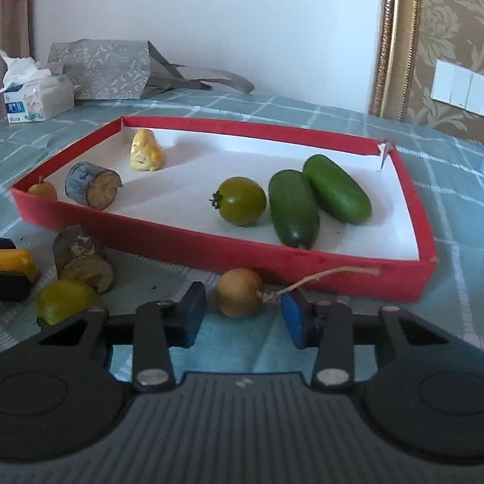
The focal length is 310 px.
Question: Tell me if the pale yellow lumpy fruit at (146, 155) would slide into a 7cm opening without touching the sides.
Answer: yes

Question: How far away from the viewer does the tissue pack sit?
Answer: 44.0cm

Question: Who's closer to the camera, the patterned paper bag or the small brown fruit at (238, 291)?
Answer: the small brown fruit

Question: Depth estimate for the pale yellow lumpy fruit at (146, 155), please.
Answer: 28.1cm

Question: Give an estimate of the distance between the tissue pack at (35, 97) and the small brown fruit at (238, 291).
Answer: 54.2cm

